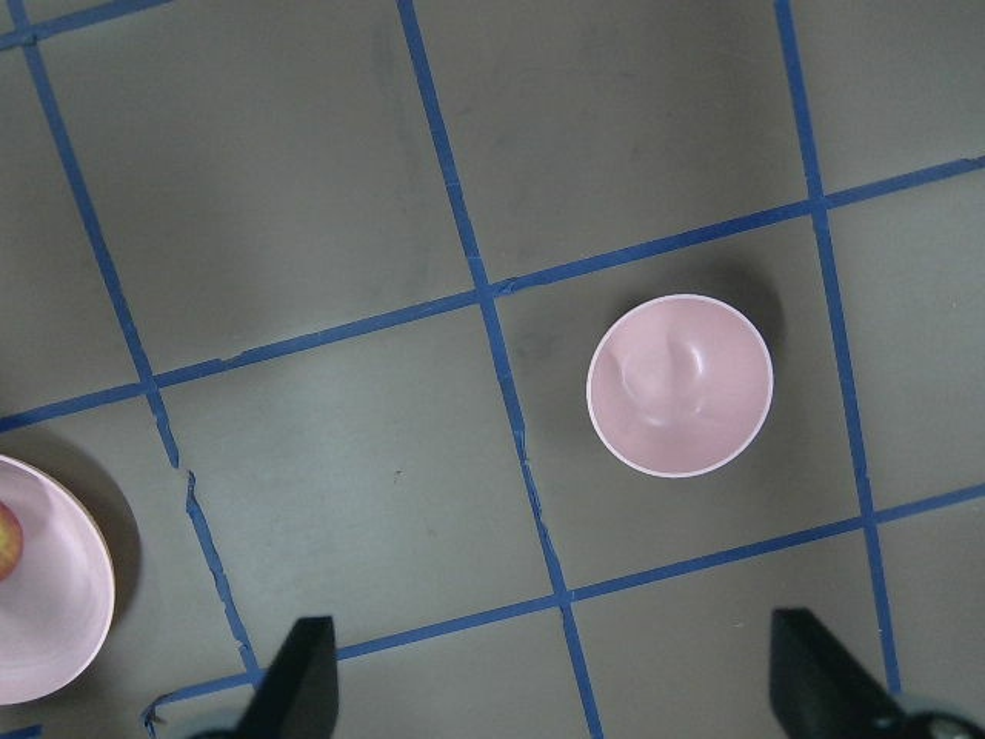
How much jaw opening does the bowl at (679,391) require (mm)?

119 millimetres

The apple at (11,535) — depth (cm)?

50.0 centimetres

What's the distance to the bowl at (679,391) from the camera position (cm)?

51.0 centimetres

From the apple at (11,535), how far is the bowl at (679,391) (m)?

0.482 metres

